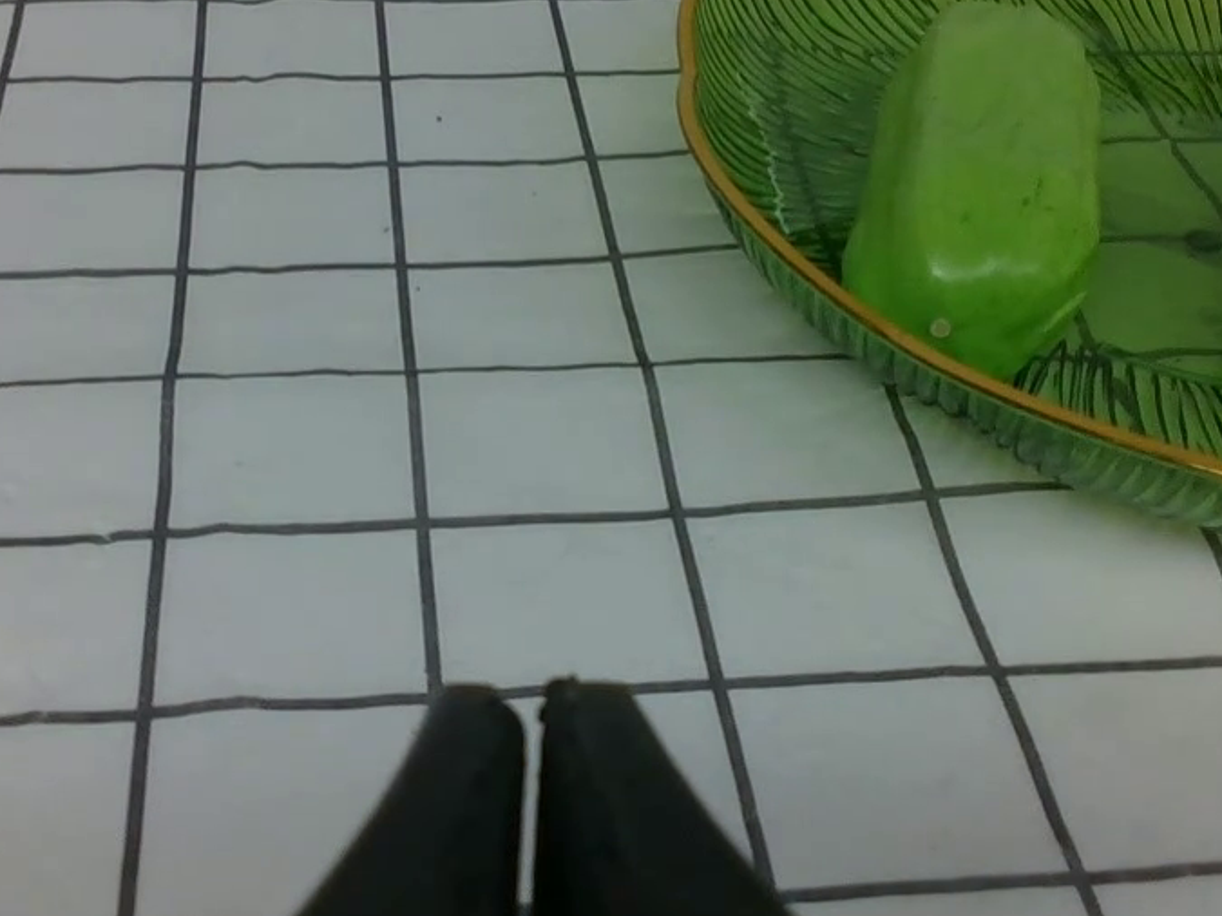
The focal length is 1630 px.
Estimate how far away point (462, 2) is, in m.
0.45
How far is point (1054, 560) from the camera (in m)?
0.31
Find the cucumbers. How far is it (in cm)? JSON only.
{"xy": [980, 181], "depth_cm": 31.5}
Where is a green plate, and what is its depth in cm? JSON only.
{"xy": [782, 19], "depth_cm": 41.0}
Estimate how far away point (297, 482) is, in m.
0.31
